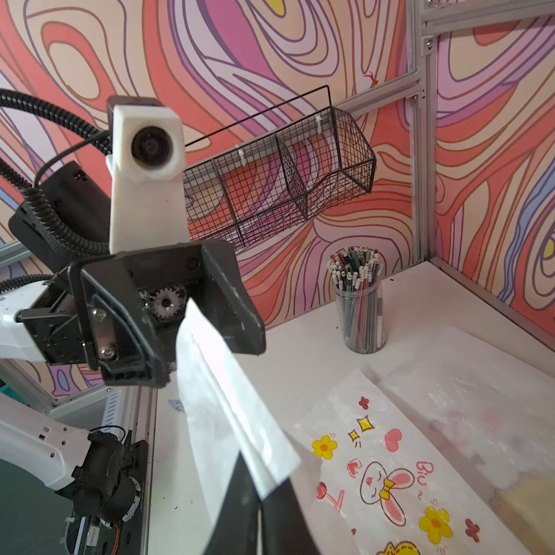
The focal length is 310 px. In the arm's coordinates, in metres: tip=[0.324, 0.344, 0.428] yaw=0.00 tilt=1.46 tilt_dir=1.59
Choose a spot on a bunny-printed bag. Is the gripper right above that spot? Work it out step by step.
Bunny-printed bag: at (382, 475)
Spot straight below the gripper: (259, 454)
Offset right in the picture ≈ 0.079 m
Offset up in the picture ≈ 0.177 m (as if seen from straight overhead; perspective puts the point's pixel below the landing spot)
Picture right, in the arm's axes = (cos(yaw), sin(yaw)) = (cos(0.00), sin(0.00)) = (1.000, 0.000)
Picture up, in the arm's axes = (-sin(yaw), cos(yaw)) = (0.000, 1.000)
Move = offset right * picture right + offset up * picture up = 0.079 * (1.000, 0.000) + 0.177 * (0.000, 1.000) = (0.079, 0.177) m
Goal = tip + move = (0.324, 0.344) + (0.079, 0.177) = (0.403, 0.521) m
Distance to move = sqrt(0.079^2 + 0.177^2) = 0.194 m
Lined up (within 0.02 m)? 0.194 >= 0.02, so no
